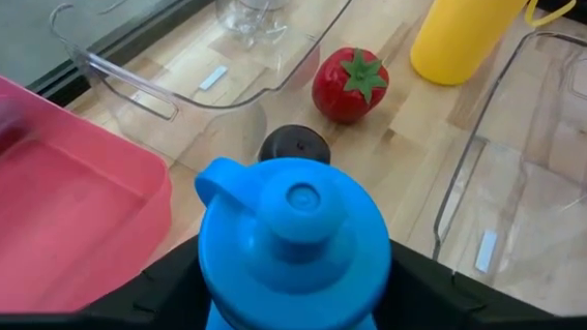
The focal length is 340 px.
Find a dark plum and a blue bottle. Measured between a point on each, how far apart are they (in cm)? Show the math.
Dark plum: at (294, 146), depth ≈ 25.5 cm
Blue bottle: at (291, 243), depth ≈ 6.7 cm
Gap across the image ≈ 4.6 cm
Depth gap = 25.5 − 6.7 = 18.8 cm
Total distance = √(gap across the image² + depth gap²) = √(4.6² + 18.8²) = 19.4 cm
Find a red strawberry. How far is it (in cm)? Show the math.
Pixel: (350, 85)
Edges: (321, 112), (377, 56)
Size in pixels = √((377 − 321)² + (112 − 56)²) = 79 px
Physical size ≈ 6.7 cm
Distance from the camera = focal length × physical size / size in pixels = 340 × 6.7 / 79 = 28.8 cm
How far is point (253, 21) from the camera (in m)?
0.411
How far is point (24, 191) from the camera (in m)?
0.280
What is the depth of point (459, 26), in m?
0.315
